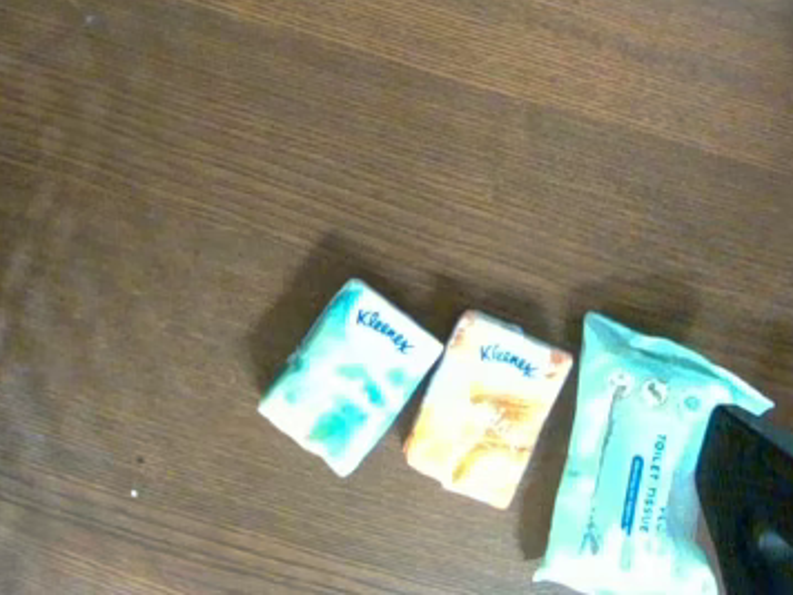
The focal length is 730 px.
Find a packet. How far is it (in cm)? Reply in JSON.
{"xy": [368, 353], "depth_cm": 32.7}
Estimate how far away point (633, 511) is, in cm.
30.4
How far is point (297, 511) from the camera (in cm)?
35.3
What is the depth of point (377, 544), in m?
0.35
